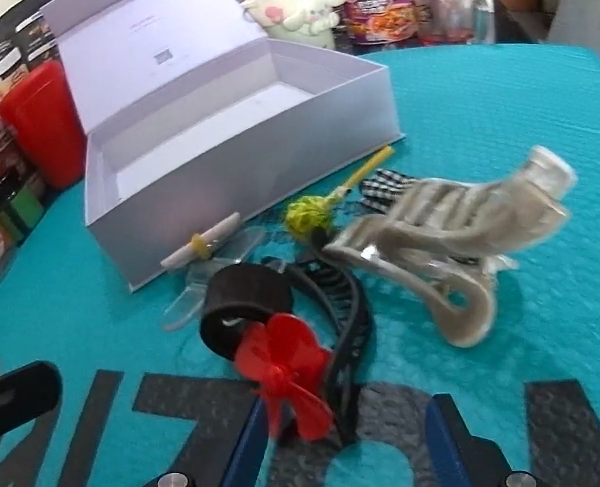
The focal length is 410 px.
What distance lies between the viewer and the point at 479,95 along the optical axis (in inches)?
11.86

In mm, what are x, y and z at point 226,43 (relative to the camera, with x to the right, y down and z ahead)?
(-86, -223, 414)

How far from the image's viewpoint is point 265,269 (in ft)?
0.57

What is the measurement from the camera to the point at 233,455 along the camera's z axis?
0.277ft

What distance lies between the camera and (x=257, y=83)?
441 millimetres

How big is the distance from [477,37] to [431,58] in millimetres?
58

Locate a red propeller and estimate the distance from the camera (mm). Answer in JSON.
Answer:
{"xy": [289, 374], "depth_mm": 144}

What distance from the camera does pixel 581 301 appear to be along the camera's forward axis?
152mm

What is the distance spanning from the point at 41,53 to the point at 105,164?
25.7cm

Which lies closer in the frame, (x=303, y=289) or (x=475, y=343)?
(x=475, y=343)

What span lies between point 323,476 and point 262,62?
16.44 inches

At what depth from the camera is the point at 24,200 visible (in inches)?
16.07

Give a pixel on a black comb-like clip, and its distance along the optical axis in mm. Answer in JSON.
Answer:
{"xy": [349, 320], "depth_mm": 163}

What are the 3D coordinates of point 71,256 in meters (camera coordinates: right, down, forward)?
(-0.205, 0.005, 0.327)

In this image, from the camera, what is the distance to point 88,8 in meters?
0.44

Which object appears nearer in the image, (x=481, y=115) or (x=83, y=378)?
(x=83, y=378)

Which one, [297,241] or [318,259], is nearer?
[318,259]

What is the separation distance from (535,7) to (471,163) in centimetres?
398.2

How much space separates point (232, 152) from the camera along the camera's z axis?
0.797ft
